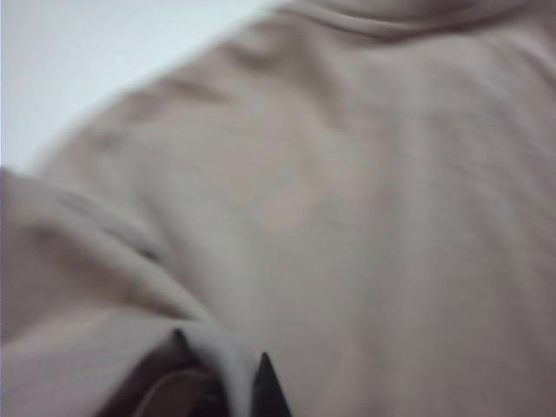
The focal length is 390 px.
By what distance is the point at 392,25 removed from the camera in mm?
227

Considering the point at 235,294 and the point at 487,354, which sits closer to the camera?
the point at 235,294

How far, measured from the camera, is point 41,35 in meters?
0.19

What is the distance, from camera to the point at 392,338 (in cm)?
19.1

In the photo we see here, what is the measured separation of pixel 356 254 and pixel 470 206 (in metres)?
0.07

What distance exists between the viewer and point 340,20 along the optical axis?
8.65 inches

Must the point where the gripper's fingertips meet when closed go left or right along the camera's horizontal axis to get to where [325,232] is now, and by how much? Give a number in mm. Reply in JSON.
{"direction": "right", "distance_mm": 29}

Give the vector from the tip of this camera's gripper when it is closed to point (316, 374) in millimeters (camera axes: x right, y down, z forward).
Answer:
(23, 37, 85)

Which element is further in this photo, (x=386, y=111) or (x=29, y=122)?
(x=386, y=111)

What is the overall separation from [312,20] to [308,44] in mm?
15

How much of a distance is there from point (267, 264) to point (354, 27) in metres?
0.14

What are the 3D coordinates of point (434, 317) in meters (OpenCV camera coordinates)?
(0.075, 0.054, 0.198)

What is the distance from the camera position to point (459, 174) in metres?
0.21

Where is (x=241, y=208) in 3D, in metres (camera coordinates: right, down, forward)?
(-0.021, -0.001, 0.191)

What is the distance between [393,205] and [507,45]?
135 millimetres

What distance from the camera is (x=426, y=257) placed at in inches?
8.02

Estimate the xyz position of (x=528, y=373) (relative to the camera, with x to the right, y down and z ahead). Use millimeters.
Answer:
(125, 85, 203)

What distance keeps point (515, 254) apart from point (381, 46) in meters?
0.14

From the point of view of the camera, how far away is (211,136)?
19.6 centimetres

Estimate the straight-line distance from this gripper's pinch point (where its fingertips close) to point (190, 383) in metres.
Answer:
0.06

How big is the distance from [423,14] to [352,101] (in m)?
0.07

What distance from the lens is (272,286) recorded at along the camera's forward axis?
184mm

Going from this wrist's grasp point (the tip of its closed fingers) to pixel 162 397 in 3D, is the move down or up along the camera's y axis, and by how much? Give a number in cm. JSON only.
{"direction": "down", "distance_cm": 2.7}

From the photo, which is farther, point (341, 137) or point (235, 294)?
point (341, 137)

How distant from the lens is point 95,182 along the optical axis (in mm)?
173
